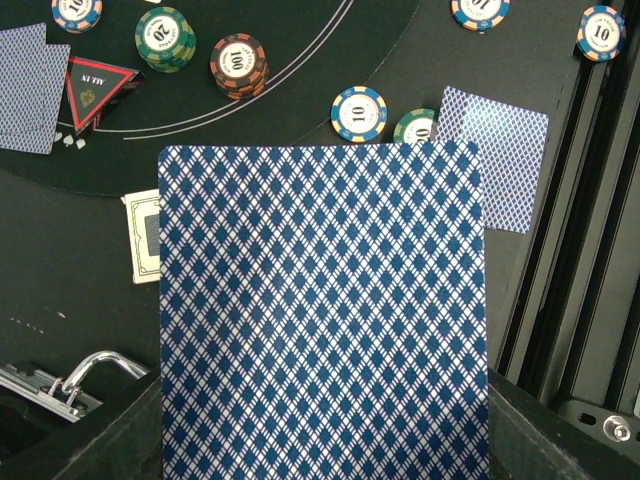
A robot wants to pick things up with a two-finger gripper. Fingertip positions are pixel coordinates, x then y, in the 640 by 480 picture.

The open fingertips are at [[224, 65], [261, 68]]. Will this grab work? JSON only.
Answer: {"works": false, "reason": "too_narrow"}

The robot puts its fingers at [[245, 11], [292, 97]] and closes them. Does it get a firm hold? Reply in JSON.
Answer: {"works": false, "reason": "slips"}

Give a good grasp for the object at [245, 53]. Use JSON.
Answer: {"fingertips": [[205, 92], [278, 47]]}

